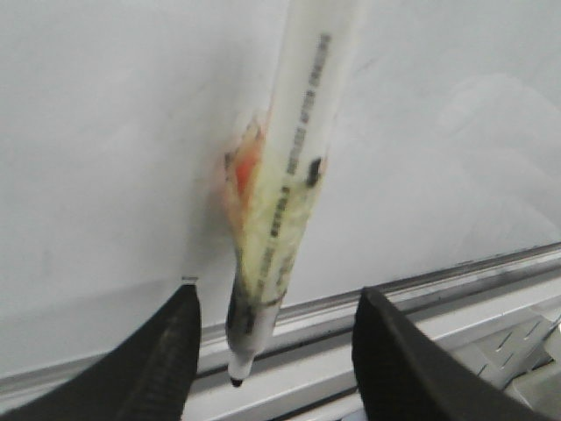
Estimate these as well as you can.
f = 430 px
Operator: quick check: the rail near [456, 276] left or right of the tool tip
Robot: right
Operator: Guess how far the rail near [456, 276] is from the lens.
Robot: about 220 mm
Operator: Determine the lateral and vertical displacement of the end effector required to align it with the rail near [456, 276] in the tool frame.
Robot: right 90 mm; down 45 mm
